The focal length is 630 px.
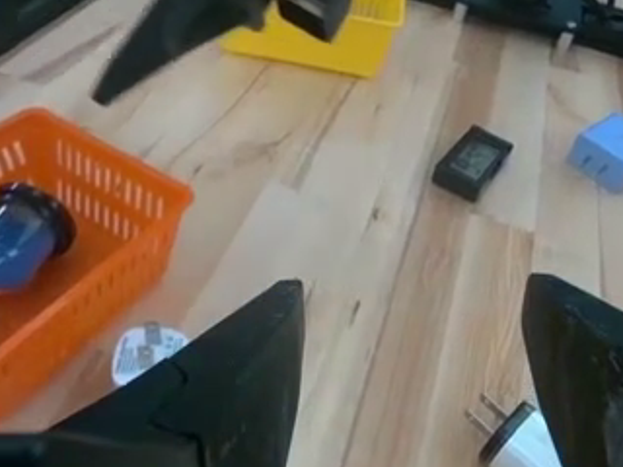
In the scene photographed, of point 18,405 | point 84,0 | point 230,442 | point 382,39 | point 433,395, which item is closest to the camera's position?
point 230,442

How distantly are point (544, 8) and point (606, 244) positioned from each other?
296mm

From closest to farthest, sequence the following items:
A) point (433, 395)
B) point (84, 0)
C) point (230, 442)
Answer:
point (230, 442), point (433, 395), point (84, 0)

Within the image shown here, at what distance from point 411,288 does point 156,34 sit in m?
0.20

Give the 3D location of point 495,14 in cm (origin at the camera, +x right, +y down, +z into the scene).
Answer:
(18.2, -21.7, 59.9)

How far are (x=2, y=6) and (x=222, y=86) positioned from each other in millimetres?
229

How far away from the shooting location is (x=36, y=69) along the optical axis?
46.6cm

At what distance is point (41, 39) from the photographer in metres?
0.49

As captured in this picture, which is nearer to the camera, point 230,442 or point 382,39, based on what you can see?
point 230,442

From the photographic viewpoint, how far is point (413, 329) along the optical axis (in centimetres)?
34.1

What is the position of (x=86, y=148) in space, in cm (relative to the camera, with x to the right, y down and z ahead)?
(-11.5, -4.4, 33.4)

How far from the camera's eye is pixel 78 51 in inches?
19.23

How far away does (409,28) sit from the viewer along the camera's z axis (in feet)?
1.90

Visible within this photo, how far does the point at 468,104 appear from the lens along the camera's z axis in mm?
502

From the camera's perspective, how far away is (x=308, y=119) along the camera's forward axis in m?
0.46

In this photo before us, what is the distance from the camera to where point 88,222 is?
0.36 meters

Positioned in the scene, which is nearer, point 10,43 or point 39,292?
point 39,292

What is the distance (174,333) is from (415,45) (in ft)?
1.24

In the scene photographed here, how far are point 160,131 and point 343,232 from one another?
14.8 cm

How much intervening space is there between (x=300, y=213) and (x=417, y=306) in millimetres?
94

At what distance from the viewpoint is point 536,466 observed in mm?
265

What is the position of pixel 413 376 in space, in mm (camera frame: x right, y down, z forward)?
(52, 72, 321)

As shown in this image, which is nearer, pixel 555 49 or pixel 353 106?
pixel 353 106
